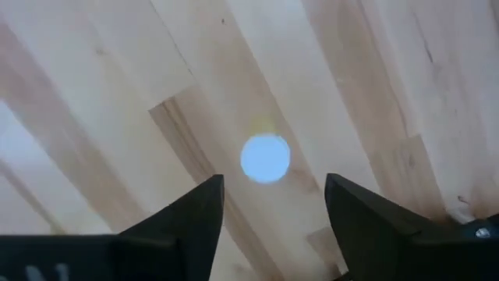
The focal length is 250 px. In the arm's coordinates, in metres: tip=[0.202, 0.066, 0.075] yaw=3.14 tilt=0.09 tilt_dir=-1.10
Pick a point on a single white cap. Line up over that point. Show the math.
Single white cap: pixel (265, 158)
Spot straight below the gripper: (274, 164)
Error right in the picture ~ -0.005 m
Error up in the picture ~ 0.003 m
Picture right, in the arm's axes = (cos(yaw), sin(yaw)) = (cos(3.14), sin(3.14)) = (-1.000, 0.002)
Picture up, in the arm's axes = (-sin(yaw), cos(yaw)) = (-0.002, -1.000)
Move = error right * picture right + error up * picture up = -0.005 * (-1.000, 0.002) + 0.003 * (-0.002, -1.000) = (0.005, -0.003) m
Target = tip + move = (0.202, 0.066) + (0.005, -0.003) = (0.207, 0.063) m
Length of the move = sqrt(0.005**2 + (-0.003)**2) = 0.006 m
Lined up already (within 0.02 m)? 0.006 < 0.02, so yes
